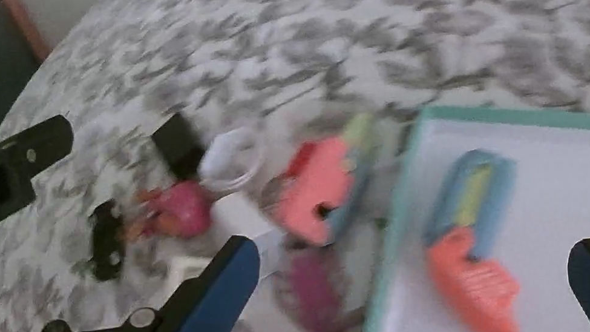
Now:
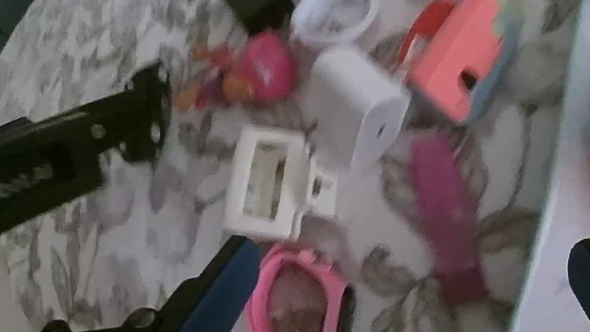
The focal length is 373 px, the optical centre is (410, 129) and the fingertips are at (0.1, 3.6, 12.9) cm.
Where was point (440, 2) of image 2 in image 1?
[308, 144]
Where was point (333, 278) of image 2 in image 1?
out of view
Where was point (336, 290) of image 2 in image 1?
out of view
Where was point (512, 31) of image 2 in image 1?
[365, 161]
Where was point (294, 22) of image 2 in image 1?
[202, 172]
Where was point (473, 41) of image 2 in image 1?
[324, 180]
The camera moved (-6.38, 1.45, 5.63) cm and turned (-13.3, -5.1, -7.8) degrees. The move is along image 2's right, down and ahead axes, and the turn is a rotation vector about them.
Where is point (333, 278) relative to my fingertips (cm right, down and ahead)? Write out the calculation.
Match in image 1: out of view, so can't triangulate
Estimated depth ≈ 14.9 cm
Right of the camera ≈ -3.3 cm
Down from the camera ≈ 6.4 cm
From the fingertips = (right, down, depth) − fingertips = (-3.3, 6.4, 14.9) − (0.1, 3.6, 12.9) = (-3.4, 2.8, 2.0) cm
Is that point where the fingertips would close? no
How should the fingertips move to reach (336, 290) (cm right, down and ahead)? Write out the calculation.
Match in image 1: out of view, so can't triangulate
Estimated depth ≈ 14.6 cm
Right of the camera ≈ -3.2 cm
Down from the camera ≈ 6.8 cm
From the fingertips = (right, down, depth) − fingertips = (-3.2, 6.8, 14.6) − (0.1, 3.6, 12.9) = (-3.3, 3.2, 1.7) cm
Is that point where the fingertips would close? no
